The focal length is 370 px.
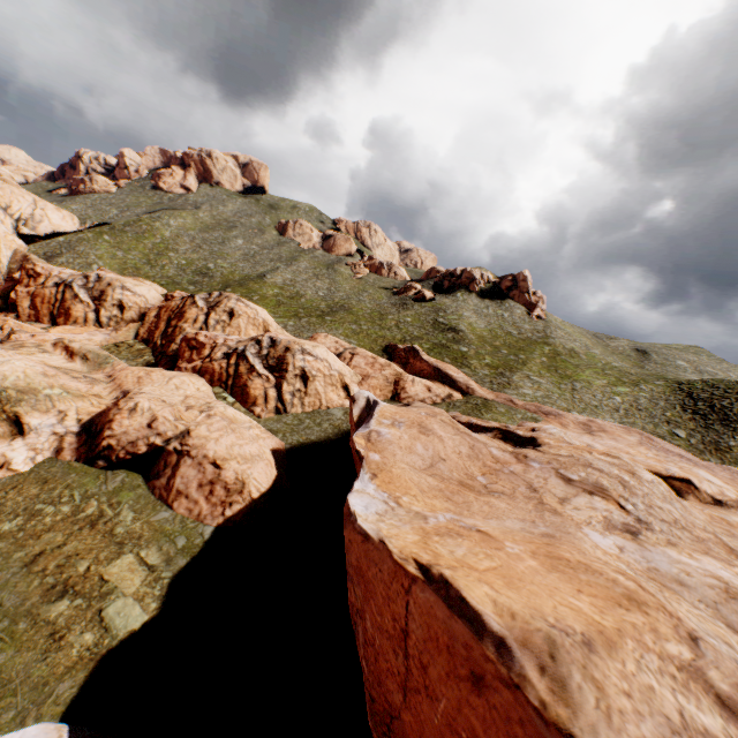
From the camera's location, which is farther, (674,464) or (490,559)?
(674,464)

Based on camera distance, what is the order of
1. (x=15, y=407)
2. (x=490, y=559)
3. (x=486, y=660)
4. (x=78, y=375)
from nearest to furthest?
(x=486, y=660), (x=490, y=559), (x=15, y=407), (x=78, y=375)

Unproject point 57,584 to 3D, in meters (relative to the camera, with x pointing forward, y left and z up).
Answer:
(17.53, 14.82, -10.22)

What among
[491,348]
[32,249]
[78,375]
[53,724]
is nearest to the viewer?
[53,724]

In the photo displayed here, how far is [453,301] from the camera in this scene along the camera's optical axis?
75938mm

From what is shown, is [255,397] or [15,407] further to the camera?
[255,397]

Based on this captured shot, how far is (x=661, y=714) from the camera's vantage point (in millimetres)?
7363

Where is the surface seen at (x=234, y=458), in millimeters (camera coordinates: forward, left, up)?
(24578, 8948, -5953)

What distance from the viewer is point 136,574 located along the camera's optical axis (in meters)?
18.4

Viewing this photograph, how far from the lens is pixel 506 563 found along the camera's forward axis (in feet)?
37.0

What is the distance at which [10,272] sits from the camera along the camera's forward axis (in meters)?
59.4

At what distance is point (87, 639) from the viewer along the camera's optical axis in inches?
608

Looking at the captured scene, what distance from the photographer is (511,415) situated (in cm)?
3747

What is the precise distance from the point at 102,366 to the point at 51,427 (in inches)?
531

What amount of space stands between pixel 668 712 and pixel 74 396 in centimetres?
3585

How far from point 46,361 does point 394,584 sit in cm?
3989

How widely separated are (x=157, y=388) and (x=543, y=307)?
72.2 metres

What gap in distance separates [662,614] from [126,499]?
26.4 metres

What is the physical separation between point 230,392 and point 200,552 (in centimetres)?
1753

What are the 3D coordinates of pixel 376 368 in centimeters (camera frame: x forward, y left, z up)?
(4259, -87, 7)

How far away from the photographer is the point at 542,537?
45.3 ft

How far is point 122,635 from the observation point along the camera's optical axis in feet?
51.5

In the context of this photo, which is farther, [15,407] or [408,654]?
[15,407]
